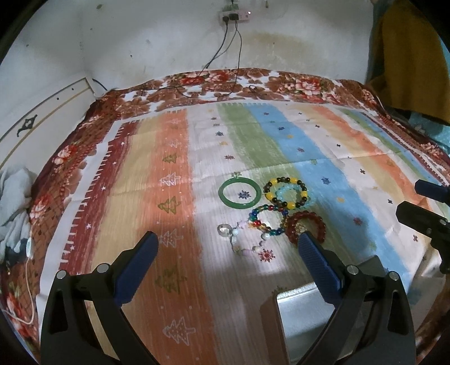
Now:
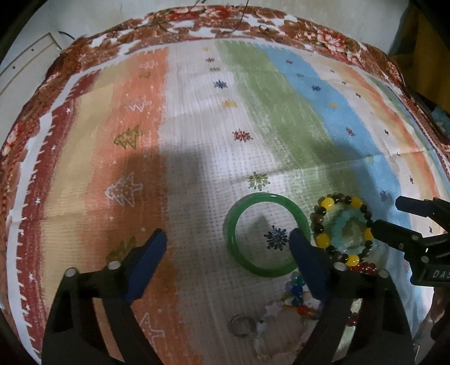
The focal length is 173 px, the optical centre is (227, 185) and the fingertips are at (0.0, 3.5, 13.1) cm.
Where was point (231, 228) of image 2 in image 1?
[221, 191]
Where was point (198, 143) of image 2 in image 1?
[207, 160]
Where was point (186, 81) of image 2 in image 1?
[199, 132]
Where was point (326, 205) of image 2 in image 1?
[272, 181]
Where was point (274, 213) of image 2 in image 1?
[243, 186]
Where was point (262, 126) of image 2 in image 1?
[240, 153]
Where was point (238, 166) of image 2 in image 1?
[226, 169]
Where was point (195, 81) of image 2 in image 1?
[204, 132]
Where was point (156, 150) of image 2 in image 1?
[186, 164]
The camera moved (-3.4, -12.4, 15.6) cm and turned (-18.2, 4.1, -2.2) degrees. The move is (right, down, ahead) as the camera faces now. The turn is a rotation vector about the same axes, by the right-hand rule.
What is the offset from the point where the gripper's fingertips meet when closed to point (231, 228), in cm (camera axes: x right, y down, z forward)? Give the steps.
In image 1: (221, 191)
Lens distortion: small
Corrected for the turn = (221, 191) rotated by (18.2, -4.1, 2.2) degrees = (209, 134)
Disparity in y = 134 - 228 = -94 px
Pixels from centre = 134 - 185 = -51 px
Depth = (focal length × move down - pixels from centre × move ahead) / disparity = (173 × (-12.4) - (-51) × 15.6) / (-94) = (-2145.2 - (-795.6)) / (-94) = -1349.6 / (-94) = 14.4 cm
Right of the camera = (x - centre x) × depth / focal length = (231 - 227) × 14.4 / 173 = 0.3 cm
Down from the camera = (y - centre y) × depth / focal length = (228 - 185) × 14.4 / 173 = 3.6 cm
Offset = (right, down, depth) - fingertips = (0.3, 3.6, 14.4) - (0.0, 3.5, 13.1) = (0.3, 0.1, 1.3) cm
Between the fingers? maybe
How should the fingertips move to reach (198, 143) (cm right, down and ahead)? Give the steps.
In image 1: (207, 160)
Lens distortion: small
Corrected for the turn = (207, 160) rotated by (18.2, -4.1, 2.2) degrees = (194, 97)
Disparity in y = 97 - 143 = -46 px
Pixels from centre = 97 - 185 = -88 px
Depth = (focal length × move down - pixels from centre × move ahead) / disparity = (173 × (-12.4) - (-88) × 15.6) / (-46) = (-2145.2 - (-1372.8)) / (-46) = -772.4 / (-46) = 16.8 cm
Right of the camera ≈ -3.0 cm
Down from the camera ≈ -4.2 cm
Offset = (right, down, depth) - fingertips = (-3.0, -4.2, 16.8) - (0.0, 3.5, 13.1) = (-3.0, -7.7, 3.7) cm
Between the fingers? no
